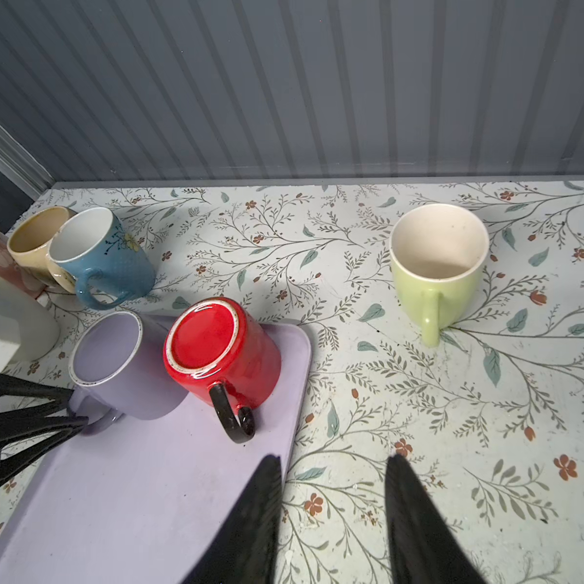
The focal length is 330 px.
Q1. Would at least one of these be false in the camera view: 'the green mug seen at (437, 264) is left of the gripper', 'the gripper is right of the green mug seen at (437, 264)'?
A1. Yes.

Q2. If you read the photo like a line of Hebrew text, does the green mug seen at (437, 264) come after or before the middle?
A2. Before.

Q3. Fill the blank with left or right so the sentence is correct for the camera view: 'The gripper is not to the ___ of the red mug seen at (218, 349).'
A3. Left.

